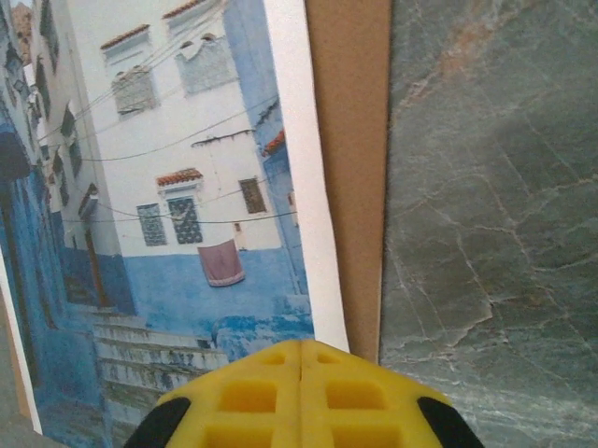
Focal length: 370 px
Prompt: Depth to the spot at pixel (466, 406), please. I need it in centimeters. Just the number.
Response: 11.3

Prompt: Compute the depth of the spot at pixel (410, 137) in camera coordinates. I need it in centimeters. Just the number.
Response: 10.9

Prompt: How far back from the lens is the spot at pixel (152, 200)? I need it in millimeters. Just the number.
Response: 172

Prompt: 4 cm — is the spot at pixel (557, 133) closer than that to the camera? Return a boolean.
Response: False

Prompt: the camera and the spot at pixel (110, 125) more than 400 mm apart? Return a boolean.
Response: False

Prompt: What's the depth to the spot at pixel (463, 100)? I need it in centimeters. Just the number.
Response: 10.1

